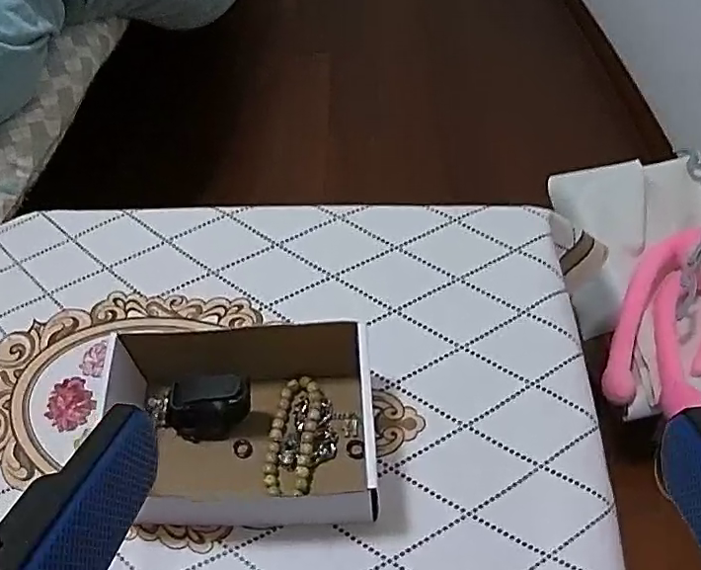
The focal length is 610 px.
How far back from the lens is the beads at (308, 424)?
roughly 42.4 centimetres
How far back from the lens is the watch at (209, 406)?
roughly 41.7 centimetres
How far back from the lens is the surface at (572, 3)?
roughly 164.7 centimetres
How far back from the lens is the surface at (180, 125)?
roughly 140.0 centimetres
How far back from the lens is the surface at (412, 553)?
roughly 38.3 centimetres
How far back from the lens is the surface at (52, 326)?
roughly 50.7 centimetres
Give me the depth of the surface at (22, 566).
roughly 6.9 centimetres
